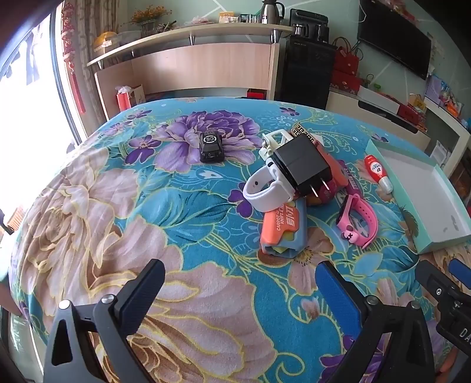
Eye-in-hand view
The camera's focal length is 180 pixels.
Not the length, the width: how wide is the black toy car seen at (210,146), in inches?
about 1.2 in
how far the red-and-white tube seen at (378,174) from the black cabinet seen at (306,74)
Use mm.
about 1119 mm
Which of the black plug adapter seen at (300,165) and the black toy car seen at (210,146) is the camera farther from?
the black toy car
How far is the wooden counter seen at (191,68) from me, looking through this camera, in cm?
about 109.0 cm
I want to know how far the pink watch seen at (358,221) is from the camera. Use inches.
about 7.0 in
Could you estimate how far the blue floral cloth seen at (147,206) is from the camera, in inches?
about 7.2 in
